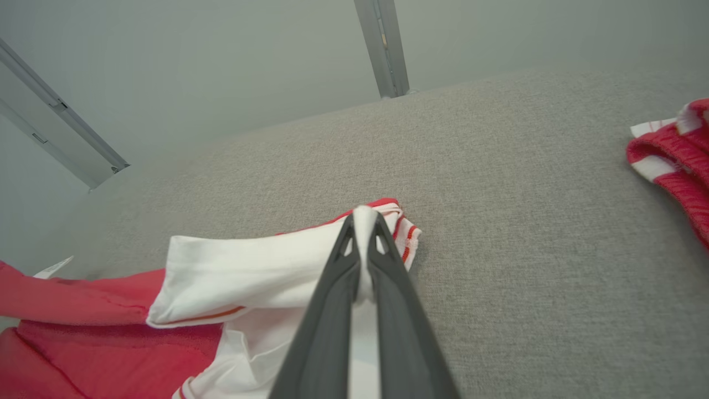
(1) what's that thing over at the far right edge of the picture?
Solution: a red and white cloth
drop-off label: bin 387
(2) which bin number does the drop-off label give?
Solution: the label says bin 387.
(3) camera to point (452,194) distance pls
Solution: 212 mm or so.
(4) For this image, determine the depth of the white cloth at (238,271).
Solution: 130 mm or so.
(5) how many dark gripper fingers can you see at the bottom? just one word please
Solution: two
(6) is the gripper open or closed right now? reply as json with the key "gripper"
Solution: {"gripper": "closed"}
(7) Give me the direct distance from point (237,339) to the white cloth at (238,271).
Solution: Close to 63 mm.
